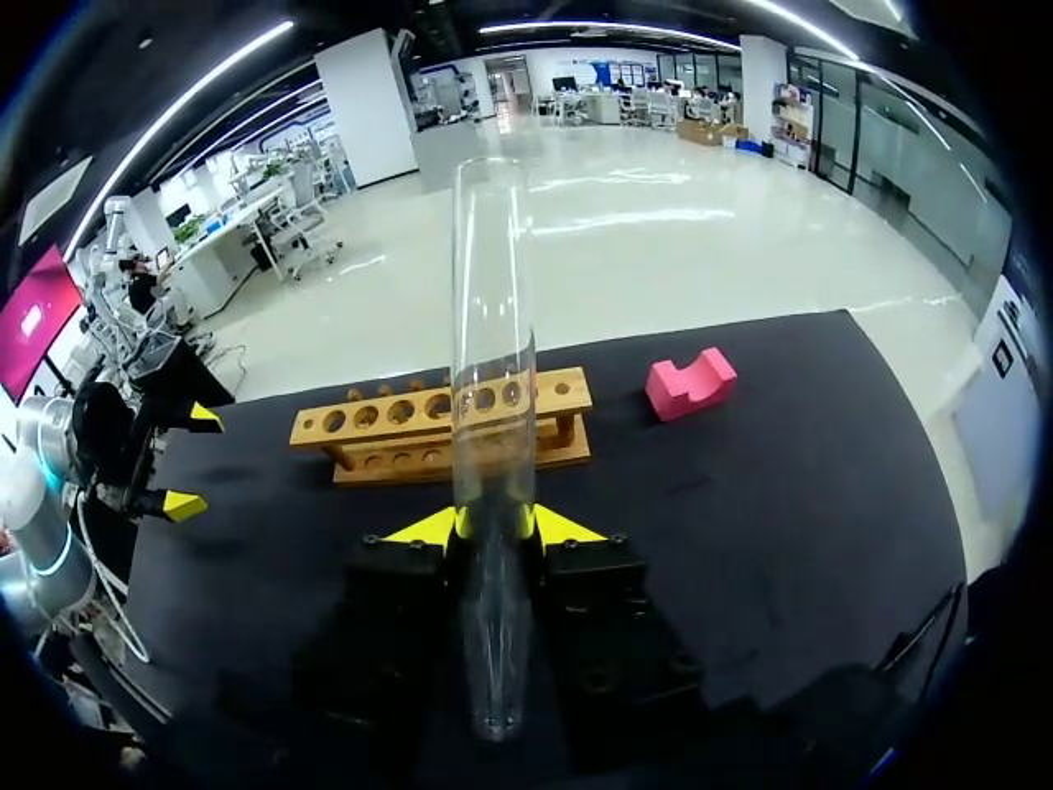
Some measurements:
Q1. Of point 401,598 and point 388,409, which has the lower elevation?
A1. The one that's lower is point 388,409.

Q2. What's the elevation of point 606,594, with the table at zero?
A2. Relative to the table, the height of point 606,594 is 0.185 m.

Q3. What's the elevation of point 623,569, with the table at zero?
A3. Relative to the table, the height of point 623,569 is 0.188 m.

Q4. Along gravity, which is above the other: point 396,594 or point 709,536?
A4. The one that's higher is point 396,594.

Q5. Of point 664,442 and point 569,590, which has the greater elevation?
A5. The one that's higher is point 569,590.

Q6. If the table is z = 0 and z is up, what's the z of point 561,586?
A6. Point 561,586 is 0.189 m above the table.

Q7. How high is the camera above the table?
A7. The lens's height over the table is 0.269 m.

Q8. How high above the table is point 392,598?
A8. Relative to the table, the height of point 392,598 is 0.194 m.

